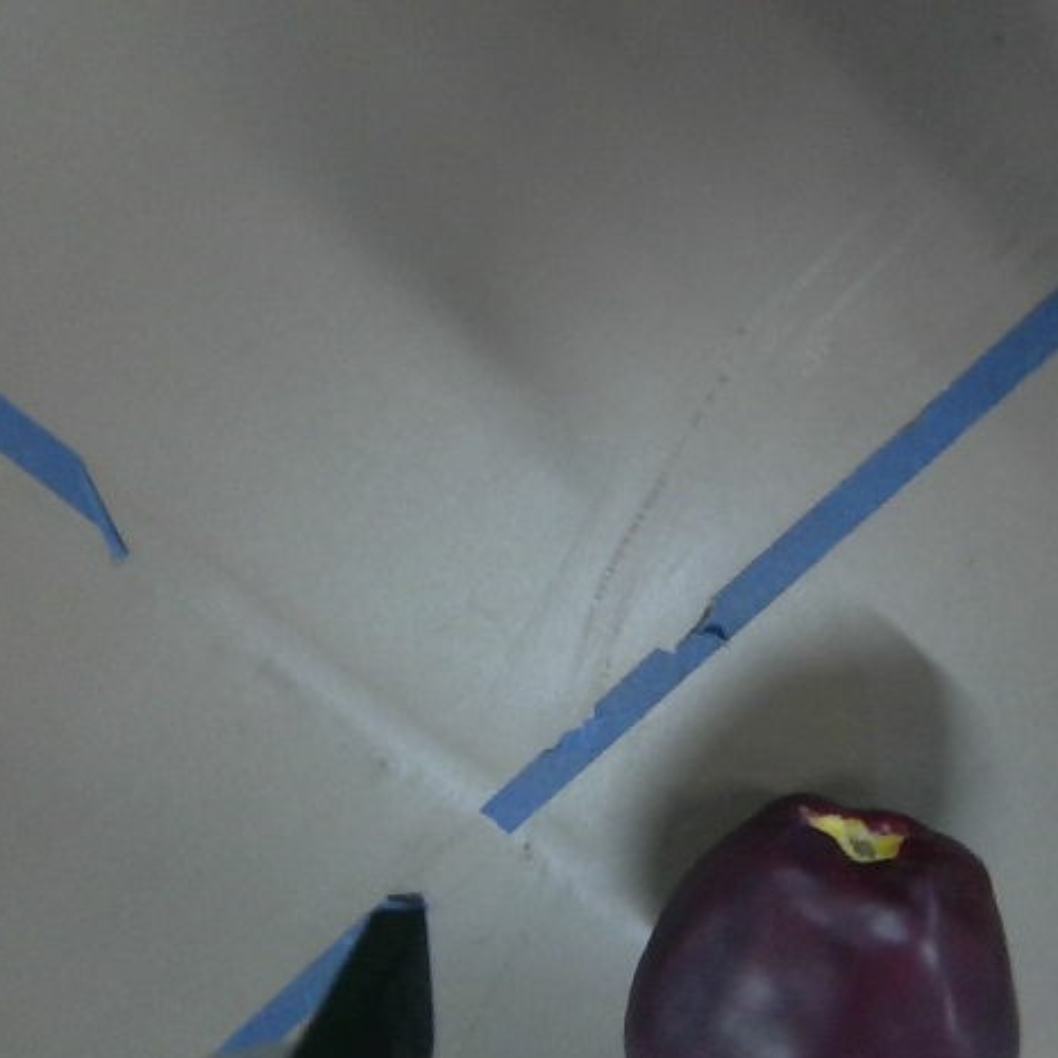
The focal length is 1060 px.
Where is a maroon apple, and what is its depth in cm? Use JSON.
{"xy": [818, 956], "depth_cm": 19.6}
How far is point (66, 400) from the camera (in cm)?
20.3
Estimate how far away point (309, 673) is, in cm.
22.7
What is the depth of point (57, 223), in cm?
19.0
